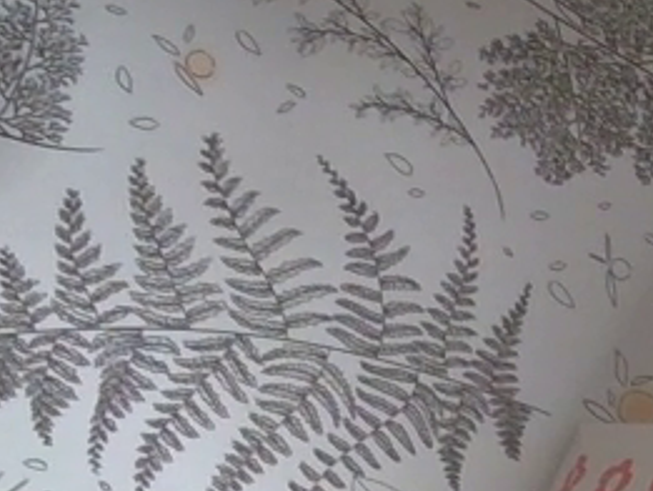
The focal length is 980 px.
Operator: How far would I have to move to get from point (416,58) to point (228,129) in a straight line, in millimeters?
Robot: 57 mm
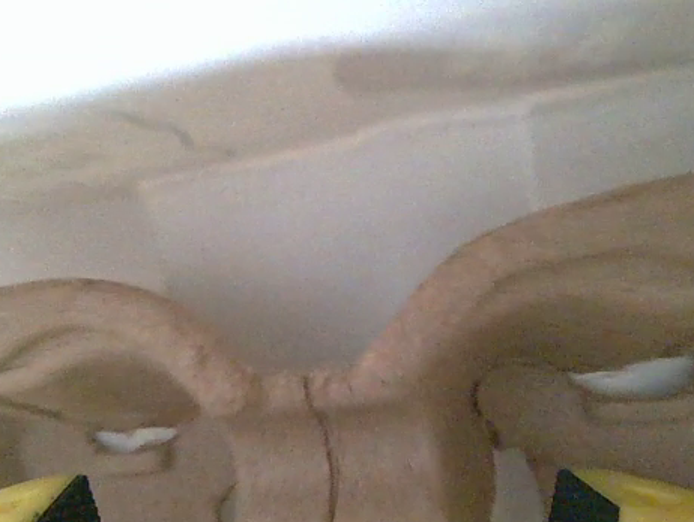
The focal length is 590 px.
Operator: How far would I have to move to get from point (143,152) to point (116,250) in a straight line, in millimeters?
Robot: 22 mm
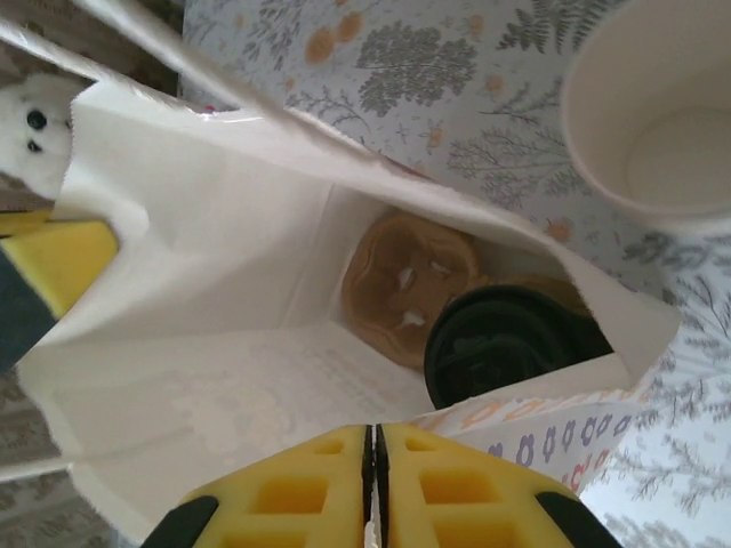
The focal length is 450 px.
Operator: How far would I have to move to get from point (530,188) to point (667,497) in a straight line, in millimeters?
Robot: 225 mm
